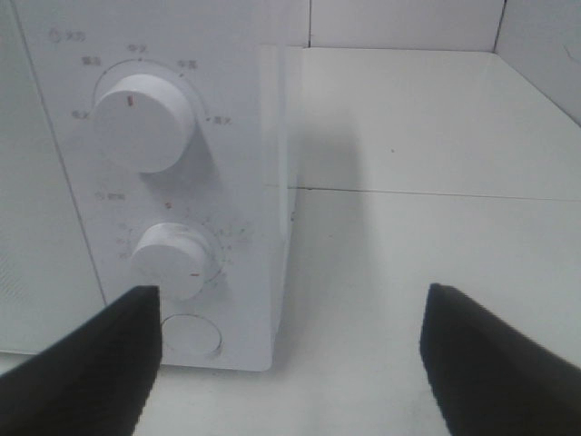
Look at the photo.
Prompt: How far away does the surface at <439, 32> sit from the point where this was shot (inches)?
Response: 37.2 in

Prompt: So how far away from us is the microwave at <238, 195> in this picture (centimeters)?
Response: 21.0 cm

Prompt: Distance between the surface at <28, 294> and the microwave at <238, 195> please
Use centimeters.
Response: 14.2 cm

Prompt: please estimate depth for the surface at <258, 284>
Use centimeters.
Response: 23.9 cm

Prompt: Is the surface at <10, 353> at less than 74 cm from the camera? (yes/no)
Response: yes

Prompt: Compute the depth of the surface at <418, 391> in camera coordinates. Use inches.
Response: 11.4 in

